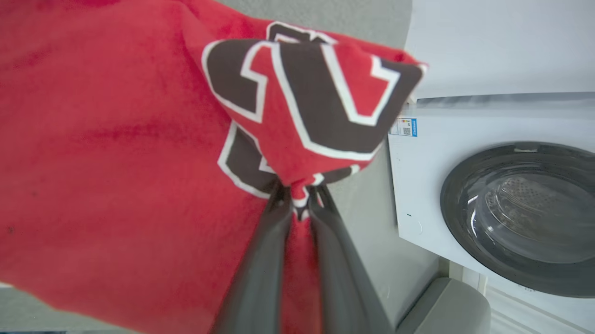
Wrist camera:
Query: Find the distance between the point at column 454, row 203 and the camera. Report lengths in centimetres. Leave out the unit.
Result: 73.0
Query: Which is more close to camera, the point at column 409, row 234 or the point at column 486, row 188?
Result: point at column 486, row 188
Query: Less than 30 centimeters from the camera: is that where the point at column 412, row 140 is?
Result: no
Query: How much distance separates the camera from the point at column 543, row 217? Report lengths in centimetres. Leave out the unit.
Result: 56.9
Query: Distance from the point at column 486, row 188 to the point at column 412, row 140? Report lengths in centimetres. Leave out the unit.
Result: 24.5
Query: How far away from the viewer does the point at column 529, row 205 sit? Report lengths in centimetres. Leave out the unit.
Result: 58.5
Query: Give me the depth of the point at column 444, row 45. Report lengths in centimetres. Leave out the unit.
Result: 57.8
